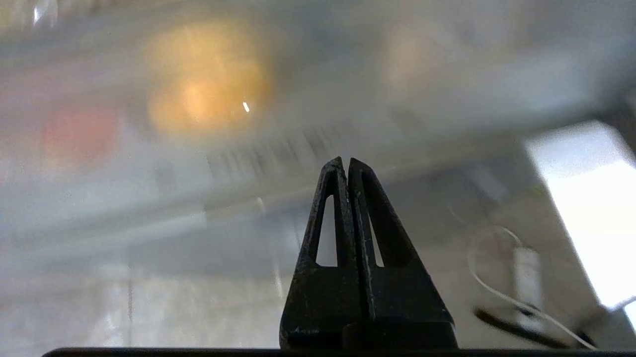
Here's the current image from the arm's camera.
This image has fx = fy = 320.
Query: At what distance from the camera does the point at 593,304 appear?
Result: about 0.858 m
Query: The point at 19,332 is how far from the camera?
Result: about 1.089 m
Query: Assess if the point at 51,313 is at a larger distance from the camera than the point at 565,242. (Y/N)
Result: Y
